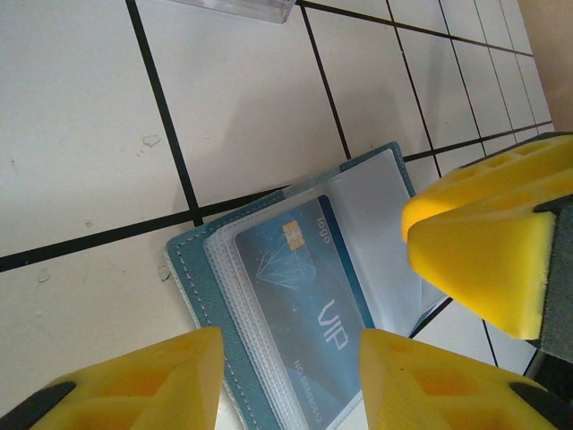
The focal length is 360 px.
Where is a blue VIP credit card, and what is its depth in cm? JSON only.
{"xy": [295, 257], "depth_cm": 14.8}
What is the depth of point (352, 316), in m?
0.164
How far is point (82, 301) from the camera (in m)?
0.106
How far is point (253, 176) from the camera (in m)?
0.154
